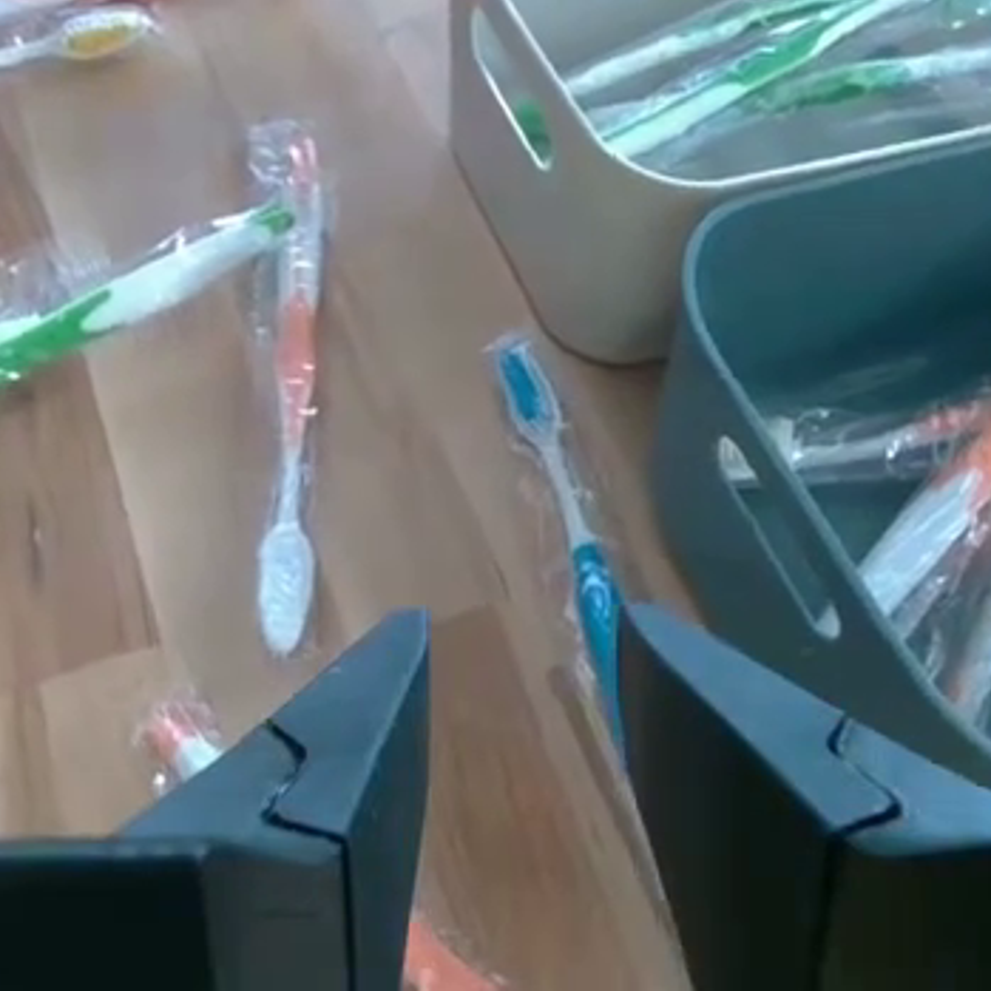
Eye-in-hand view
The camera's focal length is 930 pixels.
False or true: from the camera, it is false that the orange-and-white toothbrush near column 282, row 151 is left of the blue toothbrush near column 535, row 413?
false
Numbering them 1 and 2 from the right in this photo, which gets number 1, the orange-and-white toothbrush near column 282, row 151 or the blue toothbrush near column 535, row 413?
the blue toothbrush
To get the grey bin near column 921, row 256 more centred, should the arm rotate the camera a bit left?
no
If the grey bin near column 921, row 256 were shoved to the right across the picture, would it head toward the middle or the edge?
the edge
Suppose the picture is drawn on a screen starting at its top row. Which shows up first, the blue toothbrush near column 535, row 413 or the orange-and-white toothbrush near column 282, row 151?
the orange-and-white toothbrush
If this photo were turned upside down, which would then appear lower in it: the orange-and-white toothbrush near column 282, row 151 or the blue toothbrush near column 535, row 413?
the orange-and-white toothbrush
